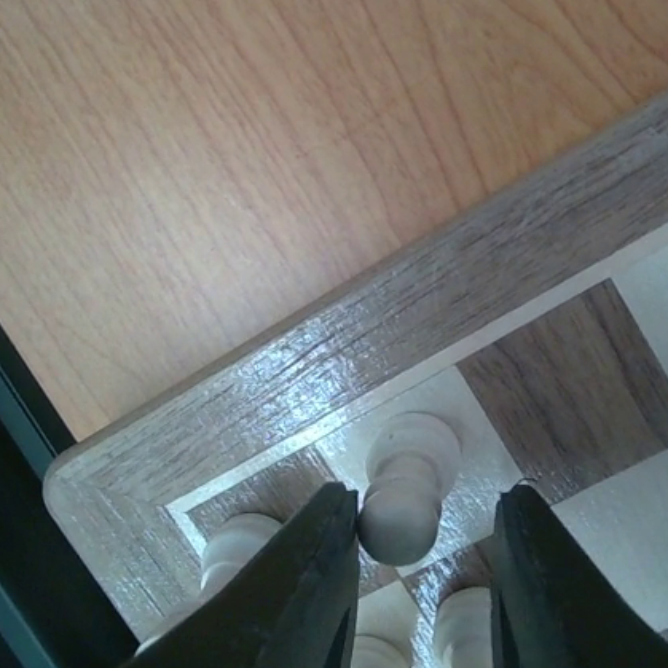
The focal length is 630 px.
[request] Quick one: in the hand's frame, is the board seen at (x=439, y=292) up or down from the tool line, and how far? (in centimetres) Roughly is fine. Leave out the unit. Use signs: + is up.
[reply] 3
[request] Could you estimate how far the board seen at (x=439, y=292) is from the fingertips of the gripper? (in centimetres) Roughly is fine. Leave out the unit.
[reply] 4
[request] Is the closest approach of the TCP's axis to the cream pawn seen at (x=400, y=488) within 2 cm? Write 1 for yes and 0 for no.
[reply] 1
